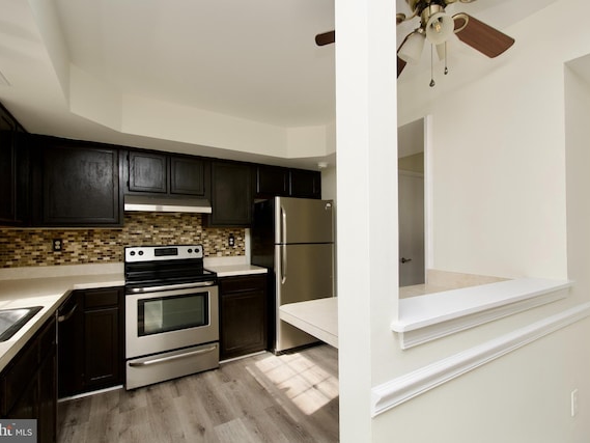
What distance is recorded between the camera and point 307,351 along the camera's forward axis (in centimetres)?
317

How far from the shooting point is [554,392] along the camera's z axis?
1.29m

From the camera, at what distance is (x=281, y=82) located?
2299 millimetres

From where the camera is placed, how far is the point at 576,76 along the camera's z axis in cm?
149

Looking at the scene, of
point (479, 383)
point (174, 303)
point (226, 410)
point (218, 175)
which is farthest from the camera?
point (218, 175)

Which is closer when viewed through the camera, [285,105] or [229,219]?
[285,105]

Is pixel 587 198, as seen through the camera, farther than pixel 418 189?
No

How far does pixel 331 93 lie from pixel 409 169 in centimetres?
156

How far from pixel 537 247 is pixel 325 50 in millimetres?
1678

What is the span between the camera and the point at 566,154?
1.39 meters

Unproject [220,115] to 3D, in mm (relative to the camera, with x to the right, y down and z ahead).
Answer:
(-738, -1045, 2881)

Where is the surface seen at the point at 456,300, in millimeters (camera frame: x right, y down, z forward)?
(528, 257, 949)

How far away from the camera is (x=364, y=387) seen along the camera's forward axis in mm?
720

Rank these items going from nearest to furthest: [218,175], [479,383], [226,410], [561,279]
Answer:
1. [479,383]
2. [561,279]
3. [226,410]
4. [218,175]

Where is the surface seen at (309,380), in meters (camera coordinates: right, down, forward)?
(0.13, 1.38, 2.54)

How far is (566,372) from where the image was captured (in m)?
1.36

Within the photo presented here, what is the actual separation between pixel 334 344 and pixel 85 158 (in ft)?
9.00

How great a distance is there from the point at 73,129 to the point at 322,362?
9.80 feet

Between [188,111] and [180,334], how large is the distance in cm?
204

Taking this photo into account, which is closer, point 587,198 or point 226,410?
point 587,198

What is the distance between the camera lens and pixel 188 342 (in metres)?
2.65

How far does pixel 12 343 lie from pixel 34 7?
4.27 ft

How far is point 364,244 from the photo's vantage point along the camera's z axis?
0.71 m
